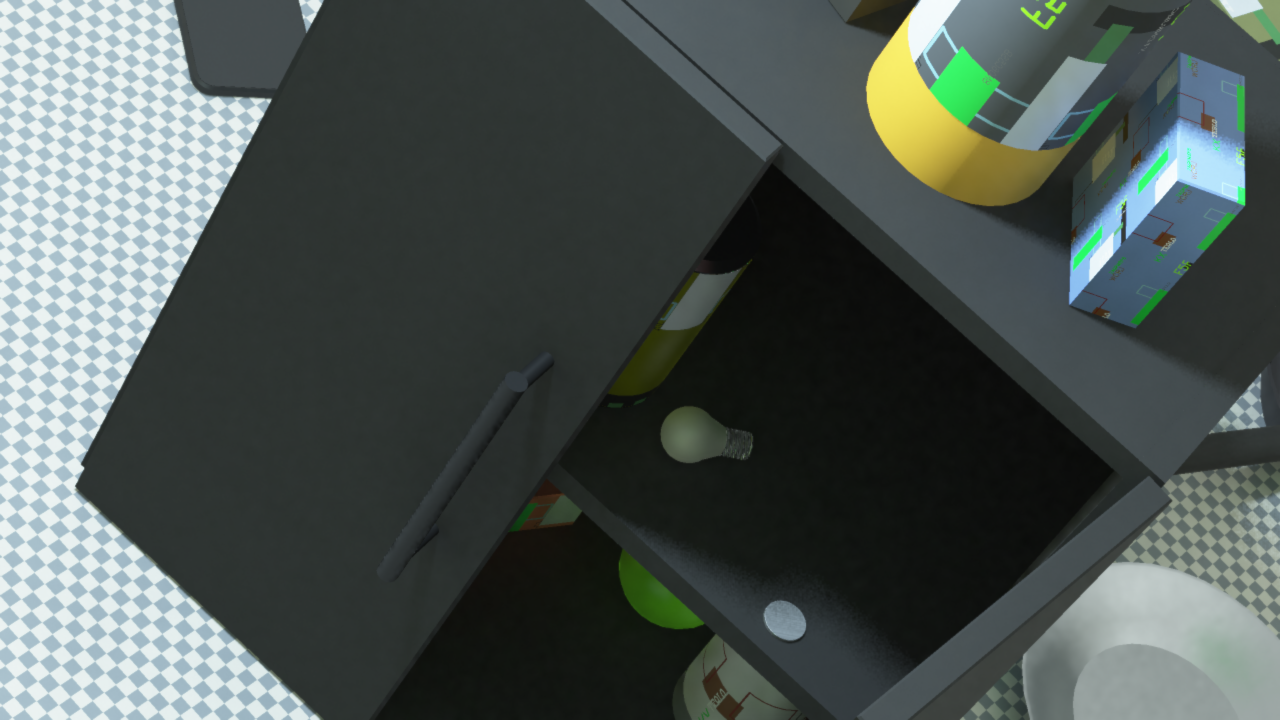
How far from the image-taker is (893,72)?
4.952ft

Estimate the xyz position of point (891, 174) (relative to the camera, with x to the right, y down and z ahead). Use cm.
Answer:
(10.4, -7.7, 151.1)

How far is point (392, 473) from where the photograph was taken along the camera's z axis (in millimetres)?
1736

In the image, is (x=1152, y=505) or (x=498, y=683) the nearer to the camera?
(x=1152, y=505)

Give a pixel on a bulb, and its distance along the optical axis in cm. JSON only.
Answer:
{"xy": [702, 437], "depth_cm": 169.8}

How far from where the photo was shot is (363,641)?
5.975 feet

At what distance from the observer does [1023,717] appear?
2.065 m

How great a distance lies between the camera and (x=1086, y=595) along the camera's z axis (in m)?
2.109

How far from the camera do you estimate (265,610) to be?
6.088ft

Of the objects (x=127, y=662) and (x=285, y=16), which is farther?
(x=285, y=16)

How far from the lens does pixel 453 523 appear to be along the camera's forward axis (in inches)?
68.10

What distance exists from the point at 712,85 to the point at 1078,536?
0.786ft

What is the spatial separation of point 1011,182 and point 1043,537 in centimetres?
31.6

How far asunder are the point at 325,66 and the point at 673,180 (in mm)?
185

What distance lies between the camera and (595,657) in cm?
195.3

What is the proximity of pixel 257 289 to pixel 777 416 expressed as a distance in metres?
0.257

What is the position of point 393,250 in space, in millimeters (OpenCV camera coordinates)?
(-112, -50, 1650)

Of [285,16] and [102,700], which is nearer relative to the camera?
[102,700]
